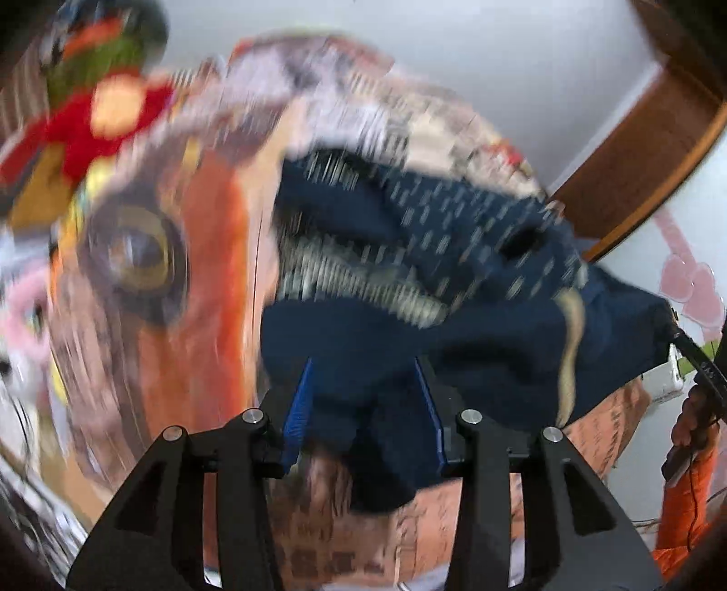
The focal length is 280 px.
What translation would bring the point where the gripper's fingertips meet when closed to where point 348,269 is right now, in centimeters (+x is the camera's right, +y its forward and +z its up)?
(-1.5, 13.5, 5.6)

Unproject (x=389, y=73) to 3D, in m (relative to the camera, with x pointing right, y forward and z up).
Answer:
(0.068, 0.582, 0.589)

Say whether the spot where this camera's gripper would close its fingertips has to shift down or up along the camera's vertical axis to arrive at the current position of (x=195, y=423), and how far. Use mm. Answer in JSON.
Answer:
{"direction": "down", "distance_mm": 73}

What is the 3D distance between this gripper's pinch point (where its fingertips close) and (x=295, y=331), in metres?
0.063

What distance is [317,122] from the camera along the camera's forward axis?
14.99 inches

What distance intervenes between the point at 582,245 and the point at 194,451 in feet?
6.971

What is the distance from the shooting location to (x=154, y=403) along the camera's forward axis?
0.549ft

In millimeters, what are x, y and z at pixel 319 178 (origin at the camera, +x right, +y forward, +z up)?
(-60, 350, 153)

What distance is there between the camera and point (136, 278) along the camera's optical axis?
177 mm

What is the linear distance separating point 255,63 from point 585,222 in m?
2.262

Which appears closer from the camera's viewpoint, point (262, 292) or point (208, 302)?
point (208, 302)

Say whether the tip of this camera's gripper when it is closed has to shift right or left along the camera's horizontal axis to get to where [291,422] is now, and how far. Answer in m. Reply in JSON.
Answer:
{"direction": "left", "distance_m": 0.022}

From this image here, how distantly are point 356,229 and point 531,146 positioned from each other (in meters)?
2.113

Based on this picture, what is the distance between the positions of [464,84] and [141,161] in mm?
1717

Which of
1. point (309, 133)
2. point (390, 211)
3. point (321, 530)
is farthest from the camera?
point (309, 133)

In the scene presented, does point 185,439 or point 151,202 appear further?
point 151,202

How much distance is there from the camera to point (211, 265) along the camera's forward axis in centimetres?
24.0

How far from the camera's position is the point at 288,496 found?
0.167 metres

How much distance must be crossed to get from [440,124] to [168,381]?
56.4 centimetres

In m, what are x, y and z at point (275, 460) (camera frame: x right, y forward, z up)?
(-0.024, 0.064, -0.046)

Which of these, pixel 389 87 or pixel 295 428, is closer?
pixel 295 428

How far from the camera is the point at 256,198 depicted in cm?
30.2

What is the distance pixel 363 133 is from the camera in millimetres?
393

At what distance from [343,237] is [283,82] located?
43.2 cm

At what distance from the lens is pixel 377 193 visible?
331 mm

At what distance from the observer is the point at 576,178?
166.8 cm

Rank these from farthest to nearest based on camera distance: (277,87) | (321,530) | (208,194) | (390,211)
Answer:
(277,87)
(390,211)
(208,194)
(321,530)
